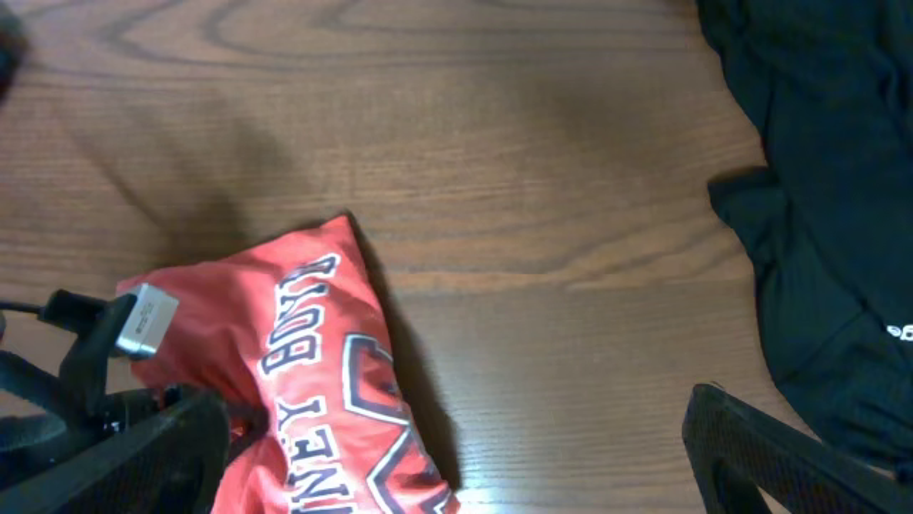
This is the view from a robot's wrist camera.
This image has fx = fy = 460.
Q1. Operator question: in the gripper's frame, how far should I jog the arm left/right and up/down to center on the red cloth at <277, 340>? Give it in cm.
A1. 13.0 centimetres to the left, 12.7 centimetres down.

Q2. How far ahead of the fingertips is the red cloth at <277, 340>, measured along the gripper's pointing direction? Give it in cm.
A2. 21.0 centimetres.

